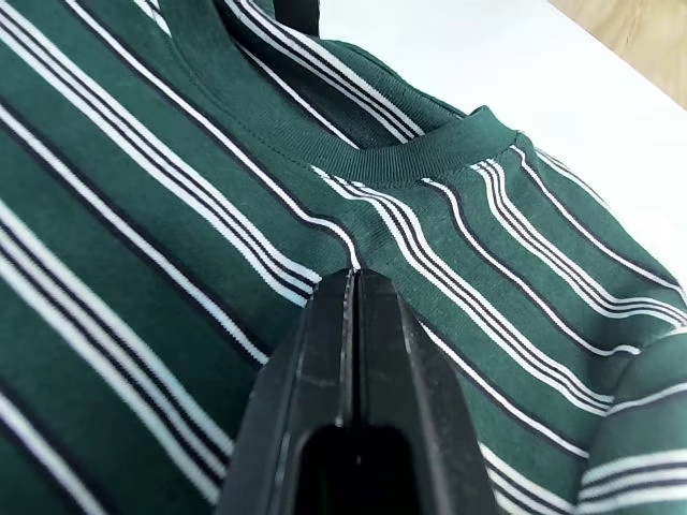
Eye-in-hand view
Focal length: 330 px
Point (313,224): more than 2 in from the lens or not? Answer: yes
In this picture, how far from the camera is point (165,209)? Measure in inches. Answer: 3.5 in
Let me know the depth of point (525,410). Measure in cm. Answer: 10.5 cm
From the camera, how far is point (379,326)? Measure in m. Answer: 0.063 m
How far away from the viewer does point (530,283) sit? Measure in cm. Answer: 11.7 cm
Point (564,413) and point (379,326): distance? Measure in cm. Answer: 8.8 cm
